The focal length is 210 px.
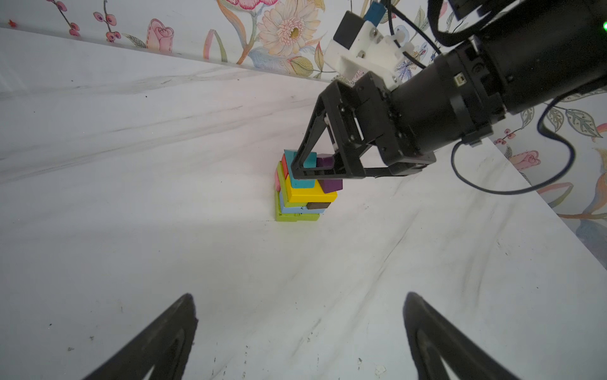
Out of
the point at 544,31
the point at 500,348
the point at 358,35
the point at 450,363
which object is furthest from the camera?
the point at 500,348

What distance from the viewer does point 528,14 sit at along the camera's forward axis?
11.8cm

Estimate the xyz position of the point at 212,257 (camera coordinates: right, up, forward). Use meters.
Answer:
(-0.101, -0.078, 0.244)

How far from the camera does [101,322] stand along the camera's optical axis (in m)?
0.19

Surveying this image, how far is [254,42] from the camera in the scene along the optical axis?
0.49 meters

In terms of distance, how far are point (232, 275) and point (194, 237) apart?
0.205ft

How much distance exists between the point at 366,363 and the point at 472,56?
27.6 cm

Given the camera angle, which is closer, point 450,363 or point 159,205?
point 450,363

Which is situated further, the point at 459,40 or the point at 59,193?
the point at 59,193

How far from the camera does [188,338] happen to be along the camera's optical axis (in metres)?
0.09

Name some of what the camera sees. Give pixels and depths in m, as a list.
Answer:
- tower (302, 193): 0.255 m

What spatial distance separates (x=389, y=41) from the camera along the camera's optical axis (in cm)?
19.7

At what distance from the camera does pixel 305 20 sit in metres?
0.48

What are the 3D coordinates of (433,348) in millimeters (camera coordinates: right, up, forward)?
(47, -54, 75)

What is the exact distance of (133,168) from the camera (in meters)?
0.28

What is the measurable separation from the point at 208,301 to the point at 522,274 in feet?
1.64

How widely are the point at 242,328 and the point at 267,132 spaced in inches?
11.00

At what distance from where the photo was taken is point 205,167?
0.31 meters
